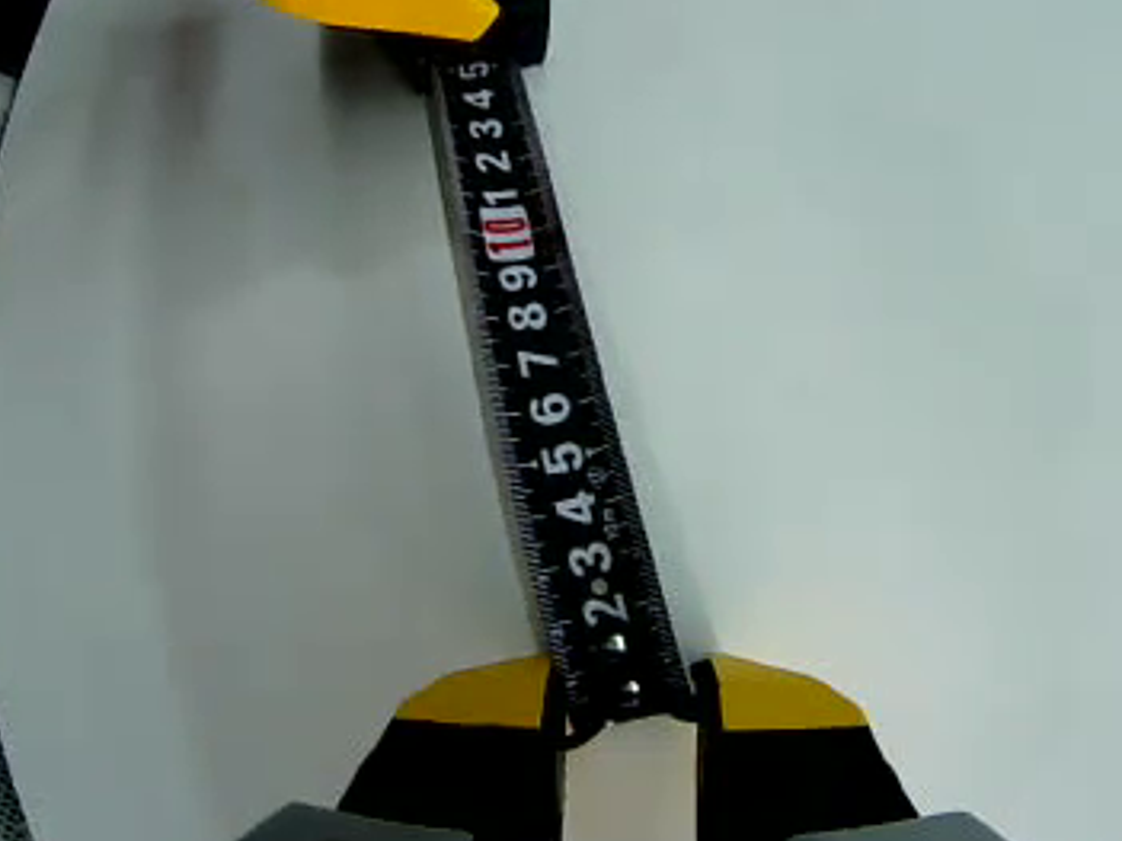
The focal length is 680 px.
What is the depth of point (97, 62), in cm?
18.5
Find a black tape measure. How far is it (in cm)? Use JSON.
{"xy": [567, 481], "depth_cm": 11.4}
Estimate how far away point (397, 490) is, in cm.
13.8
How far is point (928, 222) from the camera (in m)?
0.154
